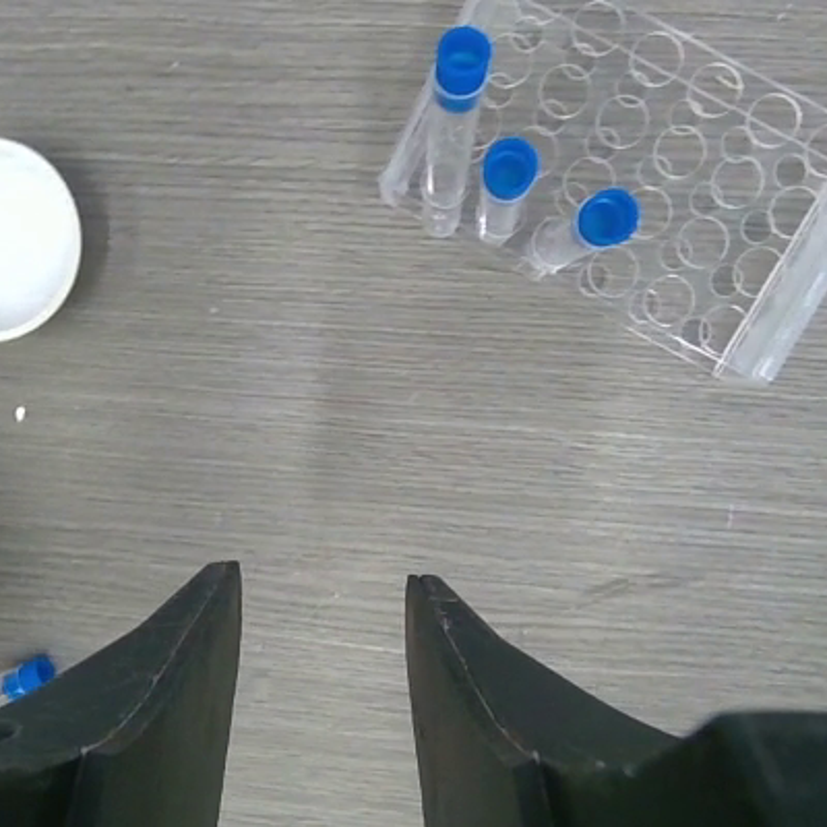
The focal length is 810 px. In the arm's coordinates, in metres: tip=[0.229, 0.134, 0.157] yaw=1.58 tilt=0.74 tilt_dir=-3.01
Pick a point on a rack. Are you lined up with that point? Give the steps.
Rack: at (703, 207)
Going straight down, the gripper lands at: (370, 491)
Error right in the picture ≈ 0.108 m
Error up in the picture ≈ 0.097 m
Picture right, in the arm's axes = (cos(yaw), sin(yaw)) = (cos(1.58), sin(1.58)) = (-0.009, 1.000)
Picture up, in the arm's axes = (-sin(yaw), cos(yaw)) = (-1.000, -0.009)
Move = error right × picture right + error up × picture up = 0.108 × (-0.009, 1.000) + 0.097 × (-1.000, -0.009) = (-0.098, 0.107) m
Target = tip + move = (0.229, 0.134) + (-0.098, 0.107) = (0.131, 0.241) m
Distance to move = √((-0.098)² + 0.107²) = 0.145 m
Lined up (within 0.02 m)? 0.145 ≥ 0.02, so no
